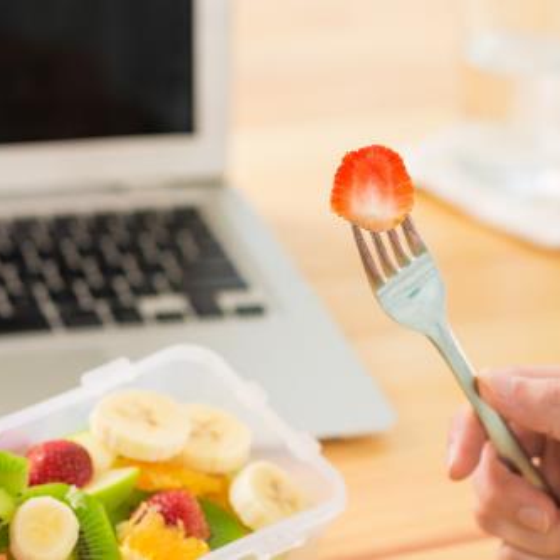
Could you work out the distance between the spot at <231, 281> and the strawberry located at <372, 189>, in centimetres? About 32.1 centimetres apart.
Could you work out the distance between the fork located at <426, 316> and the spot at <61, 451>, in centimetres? About 16.3 centimetres apart.
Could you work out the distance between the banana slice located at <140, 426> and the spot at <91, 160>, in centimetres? About 30.7 centimetres apart.
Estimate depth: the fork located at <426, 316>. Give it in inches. Somewhere near 36.4 inches.
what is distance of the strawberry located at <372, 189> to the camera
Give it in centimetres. Roughly 85.9 centimetres from the viewpoint.
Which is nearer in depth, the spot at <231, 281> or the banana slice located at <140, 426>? the banana slice located at <140, 426>
